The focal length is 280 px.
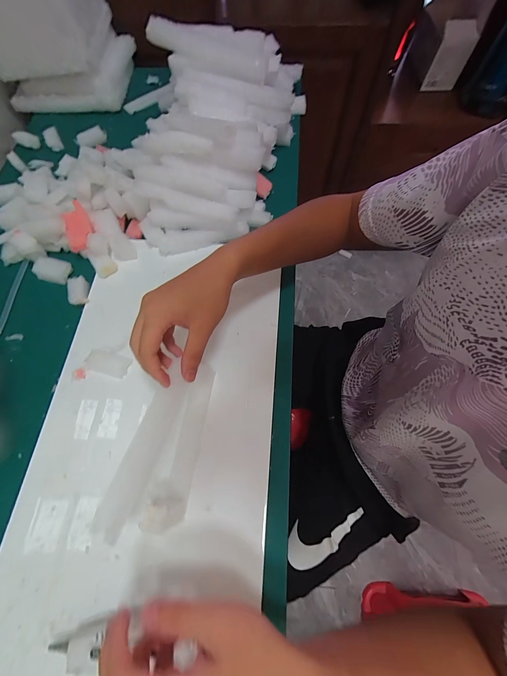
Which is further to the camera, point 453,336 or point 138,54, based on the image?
point 138,54

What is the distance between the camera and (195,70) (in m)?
0.442

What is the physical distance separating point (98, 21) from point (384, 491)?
1055mm

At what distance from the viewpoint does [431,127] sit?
815 mm

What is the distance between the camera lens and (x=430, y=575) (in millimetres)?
849

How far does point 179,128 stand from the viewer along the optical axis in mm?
405

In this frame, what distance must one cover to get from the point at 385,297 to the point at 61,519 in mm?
1252

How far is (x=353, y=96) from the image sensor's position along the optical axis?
76.0cm

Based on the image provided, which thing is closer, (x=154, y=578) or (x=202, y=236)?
(x=154, y=578)

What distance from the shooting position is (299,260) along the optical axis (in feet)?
1.249

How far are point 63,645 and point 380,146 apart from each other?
1200mm

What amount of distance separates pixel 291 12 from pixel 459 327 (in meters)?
0.817

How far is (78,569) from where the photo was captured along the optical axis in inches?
11.97

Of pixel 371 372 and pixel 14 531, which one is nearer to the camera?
pixel 14 531

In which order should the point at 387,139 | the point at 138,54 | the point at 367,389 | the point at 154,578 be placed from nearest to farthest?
1. the point at 154,578
2. the point at 367,389
3. the point at 138,54
4. the point at 387,139

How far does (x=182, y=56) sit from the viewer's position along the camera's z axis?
445 mm

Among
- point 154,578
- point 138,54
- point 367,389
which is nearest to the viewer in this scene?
point 154,578

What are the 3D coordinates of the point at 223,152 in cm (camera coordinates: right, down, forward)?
(-4.4, -27.5, 40.9)

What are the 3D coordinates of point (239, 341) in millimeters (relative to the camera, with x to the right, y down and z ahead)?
(-19, 5, 394)

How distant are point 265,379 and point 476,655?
318 millimetres

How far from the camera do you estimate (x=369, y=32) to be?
2.059 feet

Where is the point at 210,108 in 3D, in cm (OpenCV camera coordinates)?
(-6.4, -34.4, 41.3)
